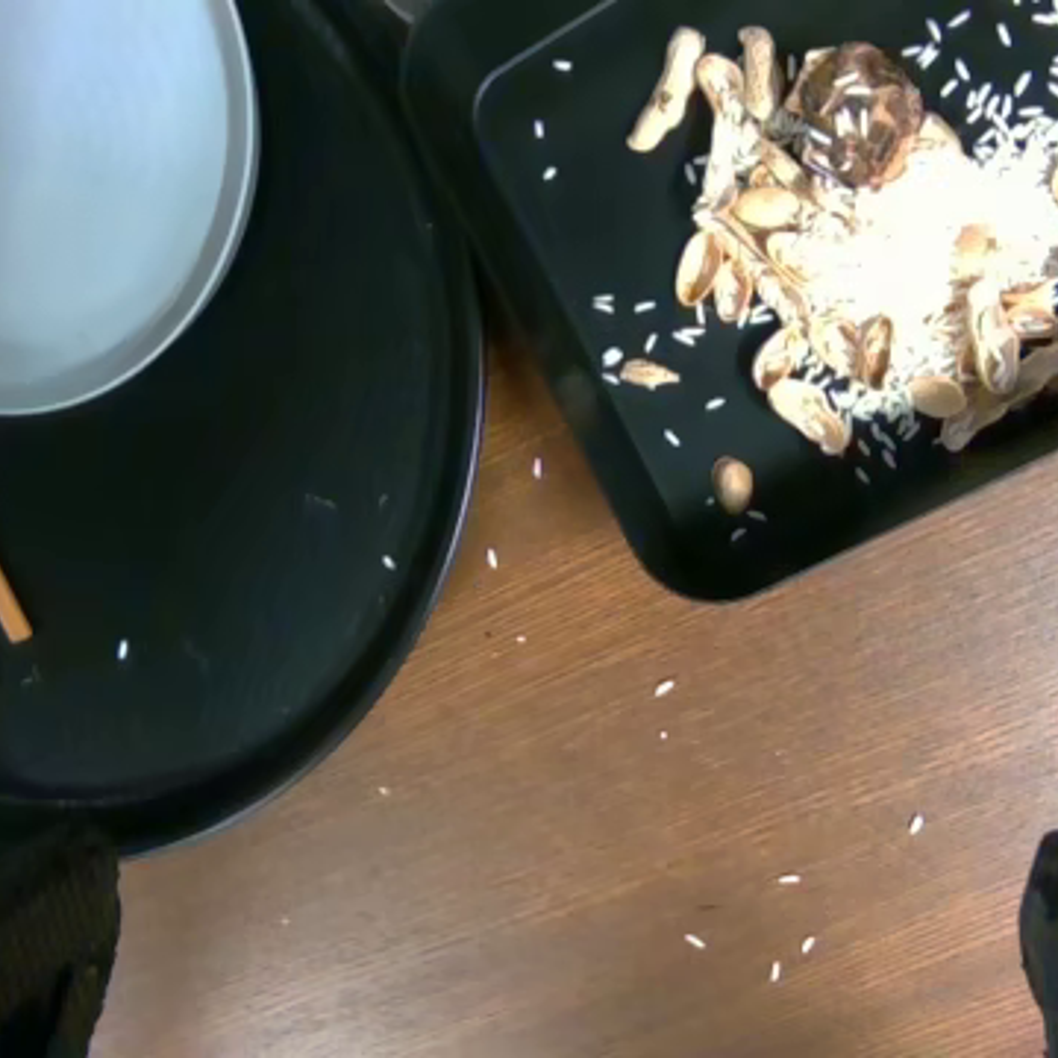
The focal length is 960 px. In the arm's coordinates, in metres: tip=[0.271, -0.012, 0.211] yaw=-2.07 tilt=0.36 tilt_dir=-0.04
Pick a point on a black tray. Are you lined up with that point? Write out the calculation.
Black tray: at (583, 233)
Spot straight below the gripper: (674, 579)
Error right in the picture: about -0.031 m
Error up in the picture: about 0.104 m
Picture right, in the arm's axes = (cos(yaw), sin(yaw)) = (cos(-2.07), sin(-2.07)) = (-0.479, -0.878)
Picture up, in the arm's axes = (-sin(yaw), cos(yaw)) = (0.878, -0.479)
Move = error right * picture right + error up * picture up = -0.031 * (-0.479, -0.878) + 0.104 * (0.878, -0.479) = (0.106, -0.023) m
Goal = tip + move = (0.271, -0.012) + (0.106, -0.023) = (0.377, -0.035) m
Length of the move = sqrt(0.106^2 + (-0.023)^2) = 0.108 m
Lined up (within 0.02 m)? 0.108 >= 0.02, so no
